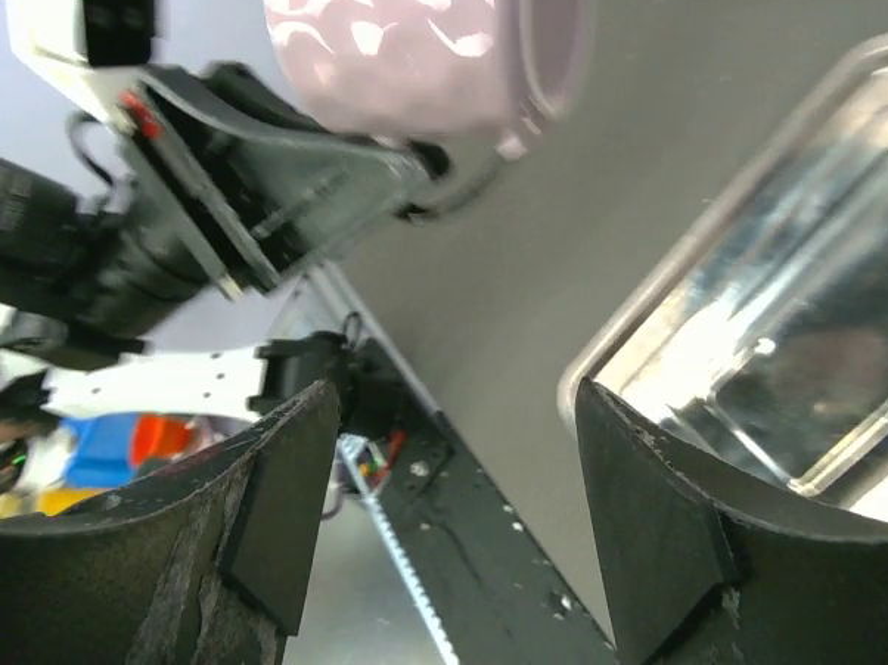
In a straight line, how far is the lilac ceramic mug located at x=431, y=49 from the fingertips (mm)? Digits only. 107
